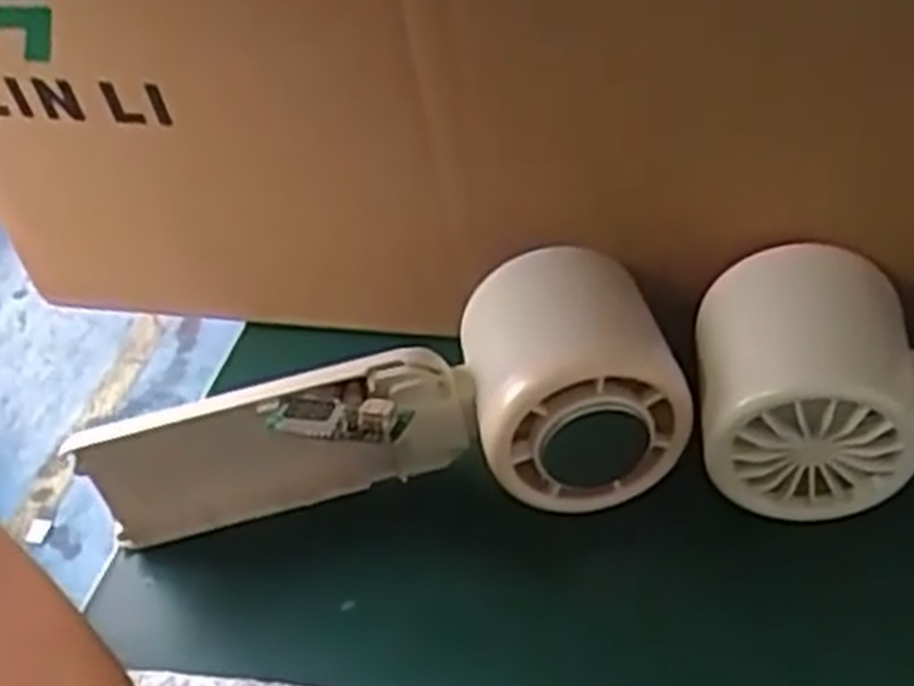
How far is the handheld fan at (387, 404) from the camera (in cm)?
30.8
